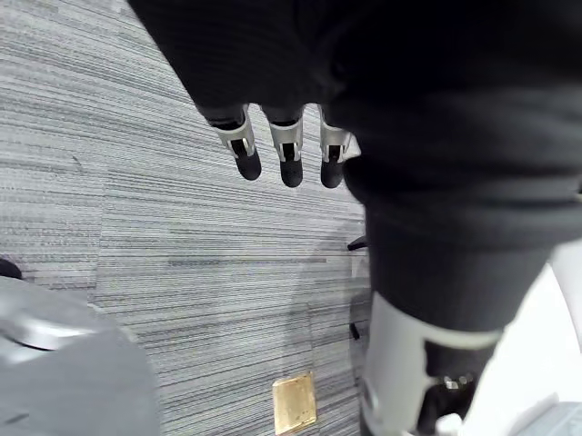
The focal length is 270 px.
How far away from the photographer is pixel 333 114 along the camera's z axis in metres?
0.063

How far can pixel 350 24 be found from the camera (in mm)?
49

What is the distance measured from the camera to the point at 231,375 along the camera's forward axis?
1.829 feet

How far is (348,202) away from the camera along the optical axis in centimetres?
87.5

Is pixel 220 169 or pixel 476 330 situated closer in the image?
pixel 476 330

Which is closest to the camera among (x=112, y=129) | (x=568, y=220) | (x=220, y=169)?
(x=568, y=220)

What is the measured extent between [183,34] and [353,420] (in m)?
0.848

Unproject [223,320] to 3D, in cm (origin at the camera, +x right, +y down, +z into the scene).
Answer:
(-15.6, 19.4, 57.0)

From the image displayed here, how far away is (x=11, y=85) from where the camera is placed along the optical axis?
0.457 metres

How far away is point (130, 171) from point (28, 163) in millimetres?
144

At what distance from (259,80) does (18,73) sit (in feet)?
2.164

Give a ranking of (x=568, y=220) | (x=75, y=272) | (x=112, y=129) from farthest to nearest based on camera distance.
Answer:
1. (x=112, y=129)
2. (x=75, y=272)
3. (x=568, y=220)

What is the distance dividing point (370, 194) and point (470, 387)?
6.0 cm

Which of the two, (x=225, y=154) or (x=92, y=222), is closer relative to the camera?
(x=92, y=222)

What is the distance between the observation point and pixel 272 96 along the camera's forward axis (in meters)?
0.074

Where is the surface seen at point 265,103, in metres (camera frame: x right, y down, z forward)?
(-0.009, -0.035, 0.077)

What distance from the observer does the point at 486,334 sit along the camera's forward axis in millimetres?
66

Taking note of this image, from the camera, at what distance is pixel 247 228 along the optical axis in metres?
0.646

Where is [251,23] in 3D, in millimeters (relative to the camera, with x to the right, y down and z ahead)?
(-9, -41, 55)

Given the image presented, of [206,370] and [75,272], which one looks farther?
[206,370]

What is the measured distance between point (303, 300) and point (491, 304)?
2.145ft

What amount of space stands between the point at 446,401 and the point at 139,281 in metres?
0.538

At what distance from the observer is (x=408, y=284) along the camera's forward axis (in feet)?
0.222
